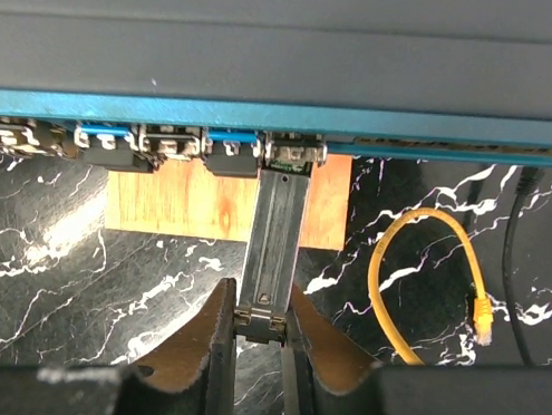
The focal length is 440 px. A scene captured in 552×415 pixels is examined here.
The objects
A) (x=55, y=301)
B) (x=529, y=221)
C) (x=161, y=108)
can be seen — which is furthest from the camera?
(x=55, y=301)

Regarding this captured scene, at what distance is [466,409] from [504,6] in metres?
0.090

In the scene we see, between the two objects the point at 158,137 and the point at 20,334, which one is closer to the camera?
the point at 158,137

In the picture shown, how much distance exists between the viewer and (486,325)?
1.250 feet

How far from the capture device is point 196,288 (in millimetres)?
411

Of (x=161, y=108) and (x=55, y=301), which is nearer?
(x=161, y=108)

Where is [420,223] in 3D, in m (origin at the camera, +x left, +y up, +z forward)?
(-0.131, -0.015, 0.399)

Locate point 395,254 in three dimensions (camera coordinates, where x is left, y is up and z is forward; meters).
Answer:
(-0.109, -0.044, 0.399)

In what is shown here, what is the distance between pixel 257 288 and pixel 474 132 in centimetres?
6.4

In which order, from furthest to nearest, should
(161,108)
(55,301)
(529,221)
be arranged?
(55,301) → (529,221) → (161,108)

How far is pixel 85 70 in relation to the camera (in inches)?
3.60

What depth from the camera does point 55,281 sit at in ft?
1.380

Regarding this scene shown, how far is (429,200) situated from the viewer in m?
0.399

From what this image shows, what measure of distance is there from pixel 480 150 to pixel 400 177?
0.928ft

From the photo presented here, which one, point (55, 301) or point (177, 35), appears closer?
point (177, 35)

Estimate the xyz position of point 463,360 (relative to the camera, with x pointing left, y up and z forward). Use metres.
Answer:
(-0.171, -0.140, 0.392)

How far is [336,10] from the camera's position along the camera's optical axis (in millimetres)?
93

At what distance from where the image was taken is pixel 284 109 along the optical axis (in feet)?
0.304

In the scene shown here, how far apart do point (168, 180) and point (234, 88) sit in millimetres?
323

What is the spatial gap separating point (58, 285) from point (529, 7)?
438 millimetres

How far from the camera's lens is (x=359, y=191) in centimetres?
40.3

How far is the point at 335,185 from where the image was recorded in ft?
1.287

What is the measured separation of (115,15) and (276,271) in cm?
7.1
